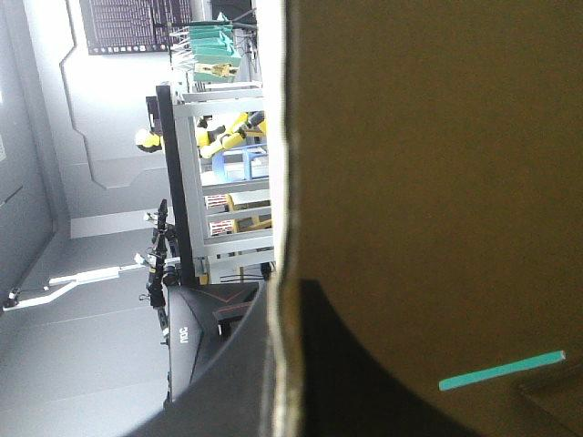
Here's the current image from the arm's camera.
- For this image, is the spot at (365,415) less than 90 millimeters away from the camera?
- yep
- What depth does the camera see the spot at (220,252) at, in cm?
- Close to 189.1 centimeters.
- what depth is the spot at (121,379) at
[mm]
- 3364 millimeters.
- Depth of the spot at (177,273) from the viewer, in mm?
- Somewhere near 1914 millimeters.
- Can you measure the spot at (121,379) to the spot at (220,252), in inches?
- About 81.8 inches.
